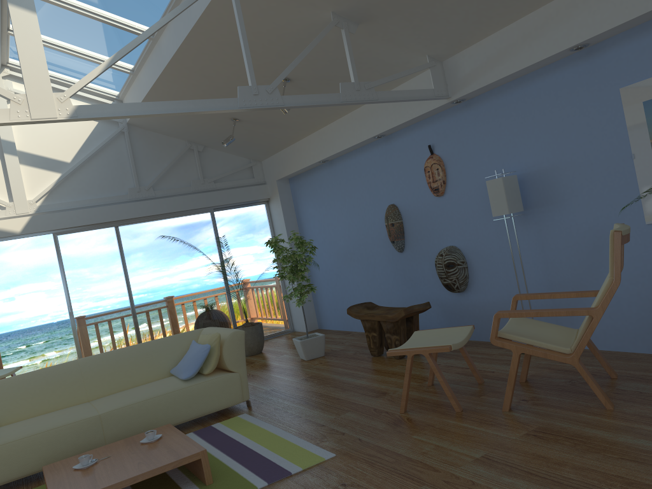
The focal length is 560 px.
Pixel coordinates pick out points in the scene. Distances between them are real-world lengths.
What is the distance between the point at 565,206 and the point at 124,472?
3.55 m

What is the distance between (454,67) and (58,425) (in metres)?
4.14

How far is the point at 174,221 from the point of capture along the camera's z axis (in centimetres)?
761

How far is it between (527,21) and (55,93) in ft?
10.6

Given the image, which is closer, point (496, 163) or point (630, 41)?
point (630, 41)

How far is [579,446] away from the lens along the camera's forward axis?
276cm

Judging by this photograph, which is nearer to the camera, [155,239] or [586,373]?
[586,373]

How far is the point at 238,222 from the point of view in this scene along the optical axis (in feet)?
26.7

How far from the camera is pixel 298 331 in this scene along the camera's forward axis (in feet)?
27.1

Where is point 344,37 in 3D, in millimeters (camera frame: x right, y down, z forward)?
(147, -1618, 4409)

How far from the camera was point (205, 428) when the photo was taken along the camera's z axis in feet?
14.0

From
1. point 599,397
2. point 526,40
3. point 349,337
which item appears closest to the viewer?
point 599,397

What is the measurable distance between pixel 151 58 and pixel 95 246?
98.4 inches

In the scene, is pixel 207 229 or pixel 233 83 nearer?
pixel 233 83

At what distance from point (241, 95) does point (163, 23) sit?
0.67 m

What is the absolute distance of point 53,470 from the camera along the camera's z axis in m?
3.36

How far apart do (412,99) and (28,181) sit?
4826 millimetres

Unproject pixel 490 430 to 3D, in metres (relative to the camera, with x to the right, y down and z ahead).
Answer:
(0.93, 1.05, 3.18)

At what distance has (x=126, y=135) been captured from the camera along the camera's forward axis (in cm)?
737

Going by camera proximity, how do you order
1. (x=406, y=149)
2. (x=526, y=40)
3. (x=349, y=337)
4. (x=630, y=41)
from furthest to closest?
1. (x=349, y=337)
2. (x=406, y=149)
3. (x=526, y=40)
4. (x=630, y=41)

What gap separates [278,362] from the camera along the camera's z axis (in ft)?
20.6

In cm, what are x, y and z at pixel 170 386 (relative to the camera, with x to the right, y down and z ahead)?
(-121, 111, 439)

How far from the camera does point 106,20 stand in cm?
545
